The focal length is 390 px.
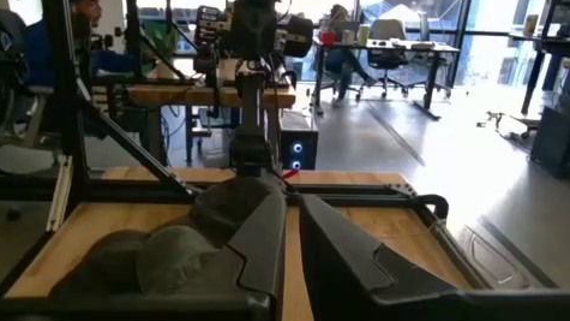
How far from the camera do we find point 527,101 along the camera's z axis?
4.392 m

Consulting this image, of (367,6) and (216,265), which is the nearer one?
(216,265)

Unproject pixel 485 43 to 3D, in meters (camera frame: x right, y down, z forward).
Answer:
(2.402, -1.403, 4.790)

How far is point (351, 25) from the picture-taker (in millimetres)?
4601

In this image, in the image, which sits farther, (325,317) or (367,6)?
(367,6)

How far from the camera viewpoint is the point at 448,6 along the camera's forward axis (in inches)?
182.29

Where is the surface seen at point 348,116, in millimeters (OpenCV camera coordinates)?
(726, -516, 4566)

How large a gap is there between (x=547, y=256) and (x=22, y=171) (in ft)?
8.278

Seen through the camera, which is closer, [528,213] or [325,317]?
[325,317]

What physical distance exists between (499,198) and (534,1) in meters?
3.034

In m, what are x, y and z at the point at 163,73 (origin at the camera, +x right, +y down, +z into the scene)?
(-0.628, -0.446, 1.972)

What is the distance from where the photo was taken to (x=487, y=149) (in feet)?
12.424

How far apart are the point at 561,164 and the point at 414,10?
2.392m

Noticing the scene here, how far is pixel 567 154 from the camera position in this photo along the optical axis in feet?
10.440

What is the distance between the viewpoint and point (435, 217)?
81.4 centimetres

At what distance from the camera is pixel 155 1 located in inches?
145.32

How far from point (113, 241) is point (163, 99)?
1.234 m

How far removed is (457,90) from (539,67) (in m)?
0.931

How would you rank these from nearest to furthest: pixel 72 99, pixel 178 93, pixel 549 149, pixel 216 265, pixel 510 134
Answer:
pixel 216 265, pixel 72 99, pixel 178 93, pixel 549 149, pixel 510 134

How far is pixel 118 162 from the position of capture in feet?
3.157

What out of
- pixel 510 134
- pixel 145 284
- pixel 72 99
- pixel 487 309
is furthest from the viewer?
pixel 510 134

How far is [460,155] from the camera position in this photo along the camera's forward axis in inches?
142.00

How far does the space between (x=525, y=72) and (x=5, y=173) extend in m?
5.504
